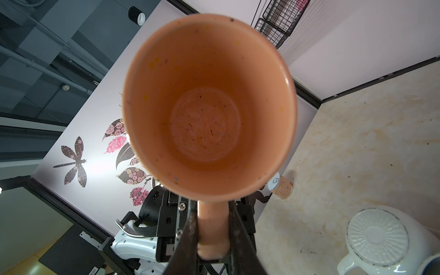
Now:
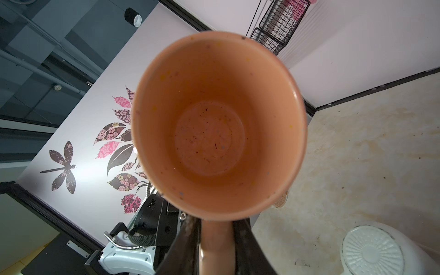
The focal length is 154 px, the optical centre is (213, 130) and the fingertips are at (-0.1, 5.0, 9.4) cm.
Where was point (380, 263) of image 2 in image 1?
[385, 243]
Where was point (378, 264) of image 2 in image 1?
[383, 244]
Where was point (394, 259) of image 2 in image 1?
[398, 238]
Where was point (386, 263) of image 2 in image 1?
[390, 243]
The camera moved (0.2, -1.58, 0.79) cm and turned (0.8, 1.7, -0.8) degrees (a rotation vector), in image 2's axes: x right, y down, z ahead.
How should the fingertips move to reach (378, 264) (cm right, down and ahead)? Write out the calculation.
Match in image 1: (383, 244)
Lens distortion: small, but non-square pixels can throw off triangulation
Depth ≈ 20.3 cm
Right of the camera ≈ 21.7 cm
Down from the camera ≈ 16.5 cm
From the fingertips = (right, down, depth) - fingertips = (21.7, 16.5, 20.3) - (-0.1, 5.0, 9.4) = (21.8, 11.5, 10.9) cm
Would the fingertips close on that exact spot? no
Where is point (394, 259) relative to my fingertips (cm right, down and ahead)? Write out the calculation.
Match in image 1: (398, 238)
Lens distortion: small, but non-square pixels can throw off triangulation
Depth ≈ 19.3 cm
Right of the camera ≈ 22.6 cm
Down from the camera ≈ 15.1 cm
From the fingertips = (right, down, depth) - fingertips = (22.6, 15.1, 19.3) - (-0.1, 5.0, 9.4) = (22.7, 10.1, 9.9) cm
Would the fingertips close on that exact spot? no
